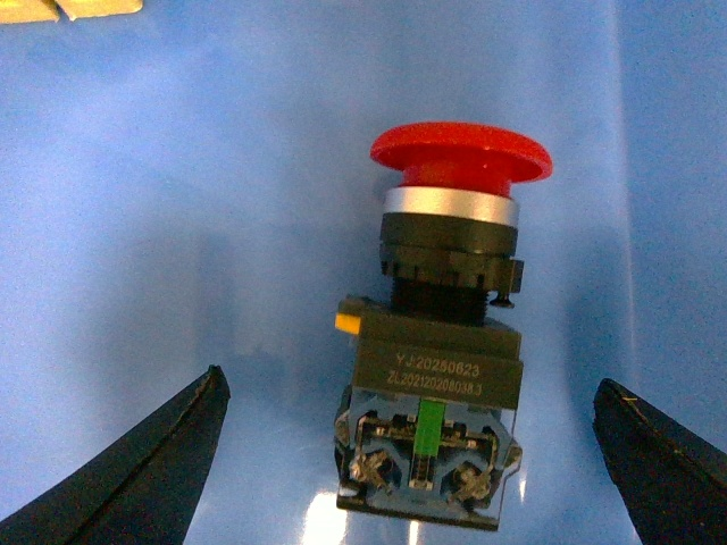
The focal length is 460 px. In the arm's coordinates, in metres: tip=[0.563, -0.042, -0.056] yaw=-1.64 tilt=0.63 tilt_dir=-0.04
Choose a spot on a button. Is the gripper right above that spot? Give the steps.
Button: at (437, 342)
Spot straight below the gripper: (402, 374)
Error right in the picture ≈ 0.005 m
Error up in the picture ≈ 0.008 m
Picture right, in the arm's axes = (cos(yaw), sin(yaw)) = (cos(-1.64), sin(-1.64)) = (-0.069, -0.998)
Picture up, in the arm's axes = (-sin(yaw), cos(yaw)) = (0.998, -0.069)
Move = error right × picture right + error up × picture up = 0.005 × (-0.069, -0.998) + 0.008 × (0.998, -0.069) = (0.008, -0.006) m
Target = tip + move = (0.563, -0.042) + (0.008, -0.006) = (0.571, -0.048) m
Length of the move = √(0.008² + (-0.006)²) = 0.010 m
Lined up (within 0.02 m)? 0.010 < 0.02, so yes
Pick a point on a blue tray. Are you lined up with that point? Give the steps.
Blue tray: at (172, 227)
Spot straight below the gripper: (402, 374)
Error right in the picture ≈ -0.062 m
Error up in the picture ≈ 0.037 m
Picture right, in the arm's axes = (cos(yaw), sin(yaw)) = (cos(-1.64), sin(-1.64)) = (-0.069, -0.998)
Picture up, in the arm's axes = (-sin(yaw), cos(yaw)) = (0.998, -0.069)
Move = error right × picture right + error up × picture up = -0.062 × (-0.069, -0.998) + 0.037 × (0.998, -0.069) = (0.041, 0.059) m
Target = tip + move = (0.563, -0.042) + (0.041, 0.059) = (0.604, 0.017) m
Length of the move = √(0.041² + 0.059²) = 0.072 m
Lined up (within 0.02 m)? 0.072 ≥ 0.02, so no
